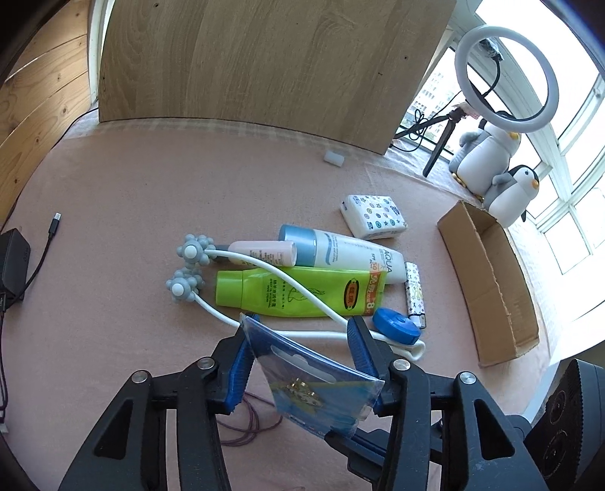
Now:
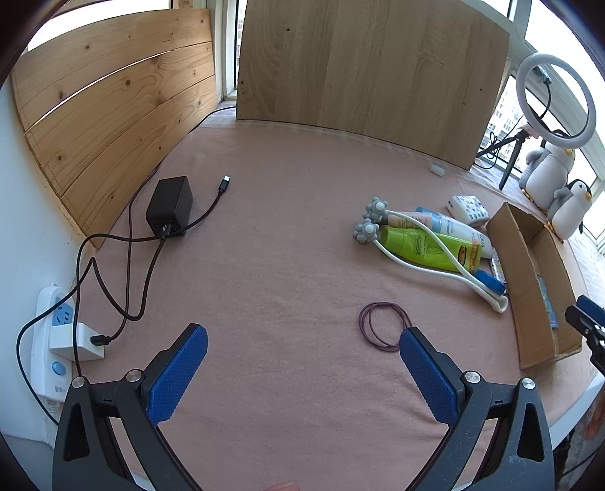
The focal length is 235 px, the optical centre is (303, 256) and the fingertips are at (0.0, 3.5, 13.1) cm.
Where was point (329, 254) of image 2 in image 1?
[145, 318]
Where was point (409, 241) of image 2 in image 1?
[253, 290]
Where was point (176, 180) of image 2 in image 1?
[6, 235]
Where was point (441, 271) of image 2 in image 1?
[305, 330]
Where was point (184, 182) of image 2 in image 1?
[11, 237]
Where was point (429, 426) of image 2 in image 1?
out of view
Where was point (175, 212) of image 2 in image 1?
[3, 279]
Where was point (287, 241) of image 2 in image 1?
[101, 302]
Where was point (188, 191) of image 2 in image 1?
[19, 245]
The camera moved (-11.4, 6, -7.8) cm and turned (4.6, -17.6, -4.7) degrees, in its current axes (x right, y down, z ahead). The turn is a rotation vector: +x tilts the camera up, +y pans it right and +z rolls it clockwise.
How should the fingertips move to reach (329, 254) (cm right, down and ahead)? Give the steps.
Match in image 1: (145, 318)
Lens distortion: too large to triangulate
Depth by eye ≈ 26.9 cm
Right of the camera = (x - centre x) × depth / focal length = (329 - 303) × 26.9 / 235 = 3.0 cm
Down from the camera = (y - centre y) × depth / focal length = (254 - 256) × 26.9 / 235 = -0.2 cm
Offset = (right, down, depth) - fingertips = (3.0, -0.2, 26.9) - (0.0, 3.5, 13.1) = (3.0, -3.7, 13.8) cm
Between the fingers? no
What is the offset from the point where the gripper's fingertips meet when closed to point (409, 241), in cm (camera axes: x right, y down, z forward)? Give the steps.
Match in image 1: (253, 290)
Lens distortion: too large to triangulate
Depth by eye ≈ 26.3 cm
Right of the camera ≈ 12.9 cm
Down from the camera ≈ -1.8 cm
Offset = (right, down, depth) - fingertips = (12.9, -1.8, 26.3) - (0.0, 3.5, 13.1) = (12.9, -5.3, 13.2) cm
Between the fingers? no
